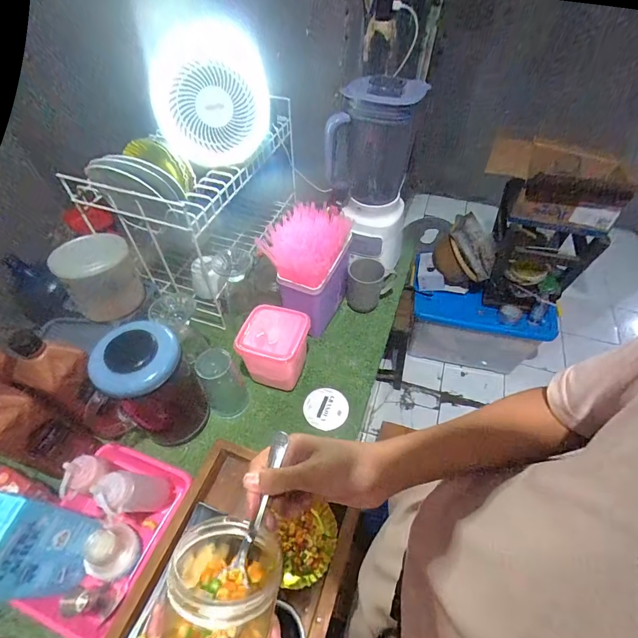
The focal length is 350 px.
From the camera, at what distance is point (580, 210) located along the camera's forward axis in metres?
1.214

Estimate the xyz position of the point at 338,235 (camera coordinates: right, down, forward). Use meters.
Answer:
(0.037, -0.155, 0.659)

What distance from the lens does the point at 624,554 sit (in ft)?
0.555

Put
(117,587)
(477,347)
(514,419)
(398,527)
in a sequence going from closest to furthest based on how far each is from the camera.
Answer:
1. (514,419)
2. (398,527)
3. (117,587)
4. (477,347)

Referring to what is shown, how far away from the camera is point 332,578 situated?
18.75 inches

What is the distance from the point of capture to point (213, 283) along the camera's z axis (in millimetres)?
749

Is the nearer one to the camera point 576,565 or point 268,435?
point 576,565

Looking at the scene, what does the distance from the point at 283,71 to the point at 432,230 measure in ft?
5.713

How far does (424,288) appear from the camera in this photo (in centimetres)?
167.1

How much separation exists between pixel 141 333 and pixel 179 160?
32.6 centimetres

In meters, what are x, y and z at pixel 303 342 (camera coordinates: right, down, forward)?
(-0.028, 0.042, 0.633)

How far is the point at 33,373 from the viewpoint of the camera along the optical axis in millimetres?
487

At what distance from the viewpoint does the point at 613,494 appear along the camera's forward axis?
0.197 metres

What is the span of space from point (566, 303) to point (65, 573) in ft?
8.969

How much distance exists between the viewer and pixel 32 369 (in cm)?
48.9

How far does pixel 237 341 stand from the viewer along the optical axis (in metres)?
0.608

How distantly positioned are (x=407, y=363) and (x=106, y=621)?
1.612m

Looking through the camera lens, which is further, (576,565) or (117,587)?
(117,587)

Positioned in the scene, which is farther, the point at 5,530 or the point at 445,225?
the point at 445,225

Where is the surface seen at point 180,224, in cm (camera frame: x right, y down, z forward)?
(-24.1, -16.5, 61.6)

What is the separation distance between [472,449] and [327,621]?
0.309 metres

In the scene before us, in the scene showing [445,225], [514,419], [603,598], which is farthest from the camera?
[445,225]

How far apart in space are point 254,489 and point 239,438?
0.353 m
